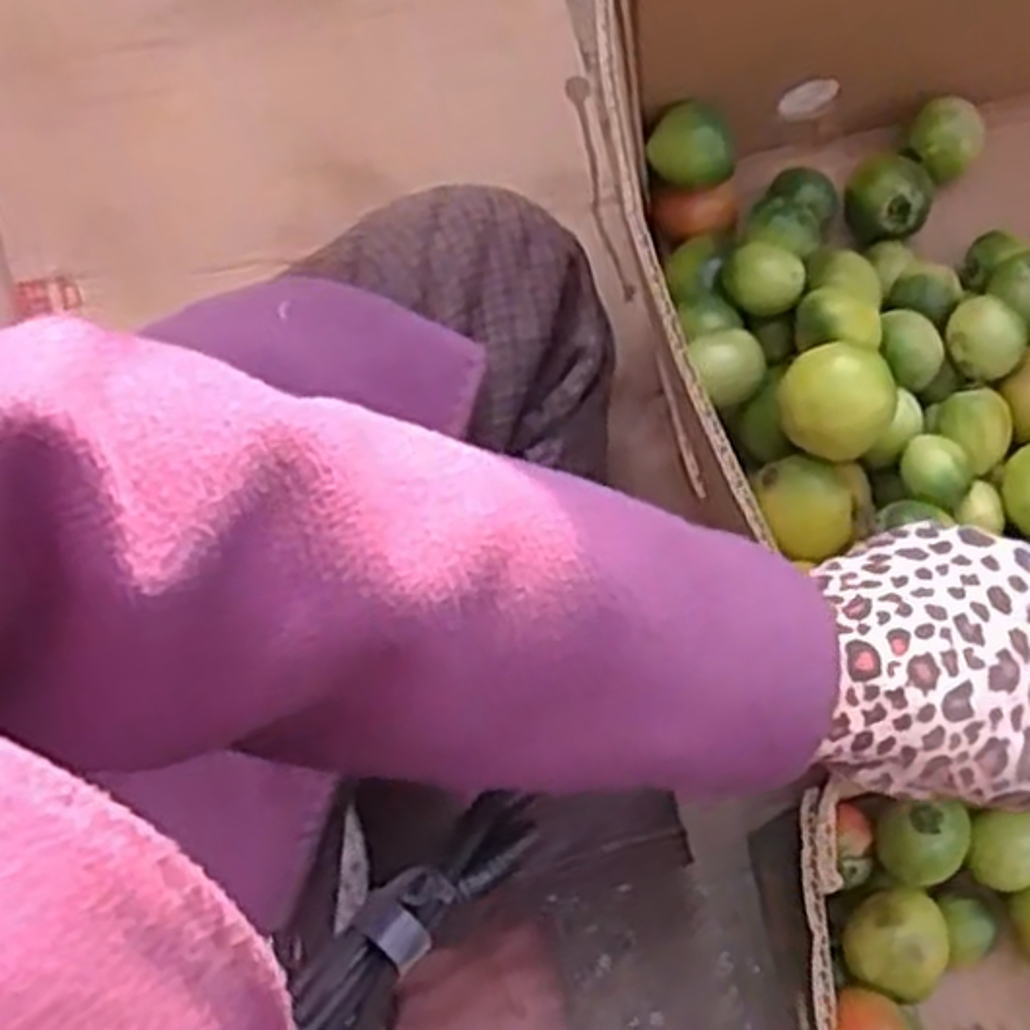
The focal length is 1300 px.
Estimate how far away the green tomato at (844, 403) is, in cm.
53.6
